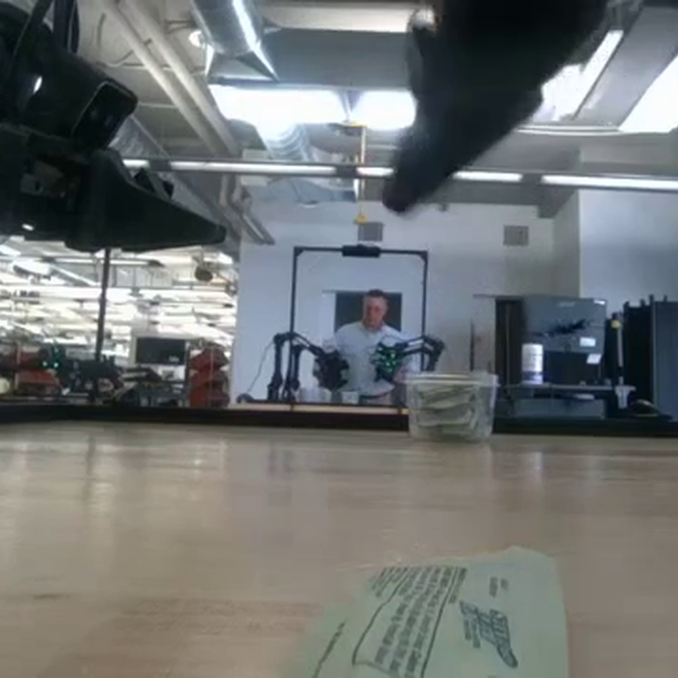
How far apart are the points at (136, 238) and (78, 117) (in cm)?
8.3
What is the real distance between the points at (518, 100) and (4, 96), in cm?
37.2
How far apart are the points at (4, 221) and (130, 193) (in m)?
0.079
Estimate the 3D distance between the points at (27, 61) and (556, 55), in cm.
38.5
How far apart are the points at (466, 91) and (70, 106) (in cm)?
29.5
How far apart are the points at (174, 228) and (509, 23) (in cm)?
26.4
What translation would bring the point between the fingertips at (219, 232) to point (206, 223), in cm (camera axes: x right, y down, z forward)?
-0.4, -0.4, -1.3
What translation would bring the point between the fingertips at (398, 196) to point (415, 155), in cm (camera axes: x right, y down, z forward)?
0.6, -1.0, -1.6
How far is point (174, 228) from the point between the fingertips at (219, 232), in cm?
2.9
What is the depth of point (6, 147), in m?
0.310
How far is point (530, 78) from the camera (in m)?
0.193
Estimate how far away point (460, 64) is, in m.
0.196
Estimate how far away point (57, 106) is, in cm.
37.5
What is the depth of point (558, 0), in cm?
17.9
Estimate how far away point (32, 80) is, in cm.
41.9
